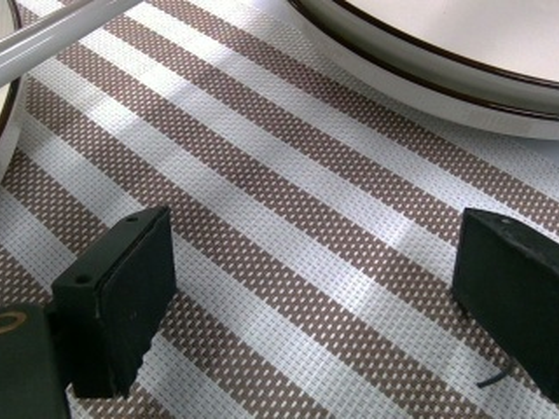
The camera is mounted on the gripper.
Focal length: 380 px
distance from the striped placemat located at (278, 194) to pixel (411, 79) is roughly 48 mm
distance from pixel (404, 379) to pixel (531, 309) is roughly 38 mm
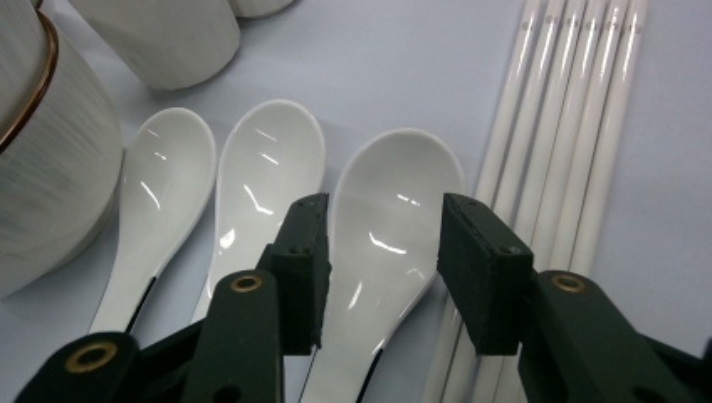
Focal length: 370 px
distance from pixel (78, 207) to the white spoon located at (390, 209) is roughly 104 mm
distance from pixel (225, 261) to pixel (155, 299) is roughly 33 mm
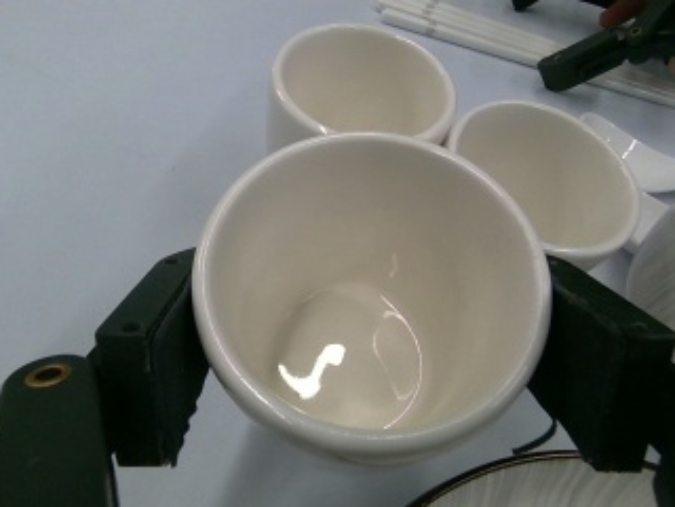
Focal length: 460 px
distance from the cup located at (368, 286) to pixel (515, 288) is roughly 47 mm
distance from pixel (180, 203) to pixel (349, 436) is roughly 156 mm
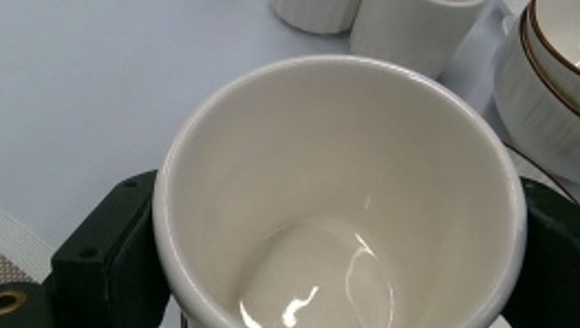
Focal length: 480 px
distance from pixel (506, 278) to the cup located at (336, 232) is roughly 59 mm
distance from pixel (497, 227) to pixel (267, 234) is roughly 61 mm
